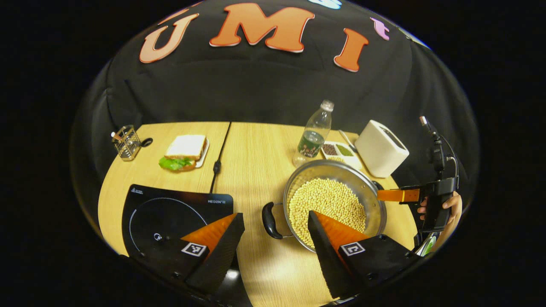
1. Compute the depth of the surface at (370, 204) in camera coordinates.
About 273 mm.
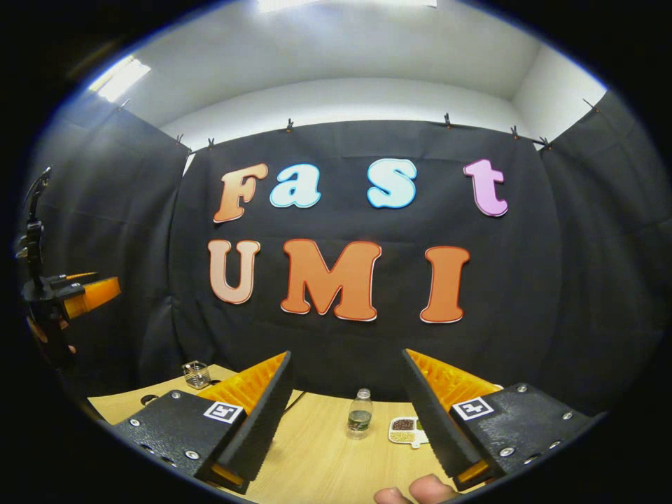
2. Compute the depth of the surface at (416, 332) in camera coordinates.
About 683 mm.
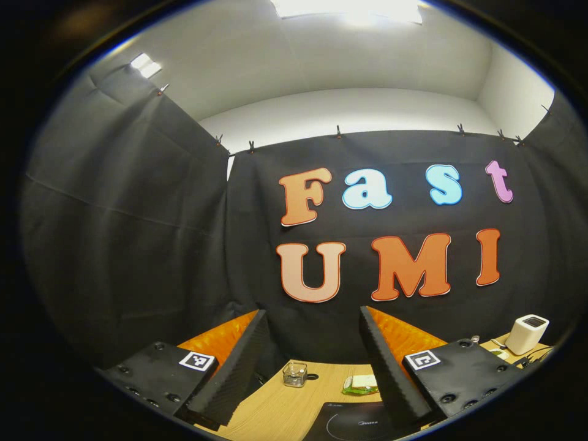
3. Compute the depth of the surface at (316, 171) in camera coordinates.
About 827 mm.
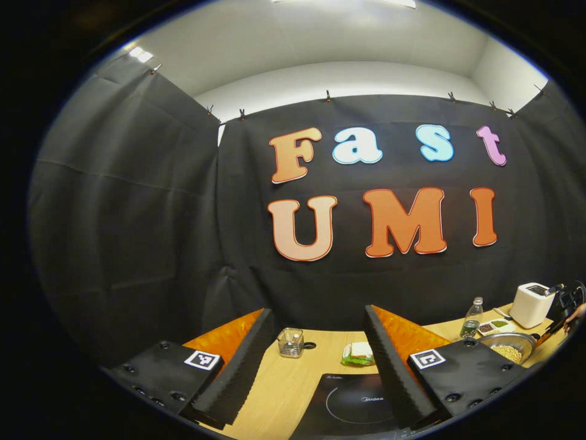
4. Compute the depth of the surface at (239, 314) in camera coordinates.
About 801 mm.
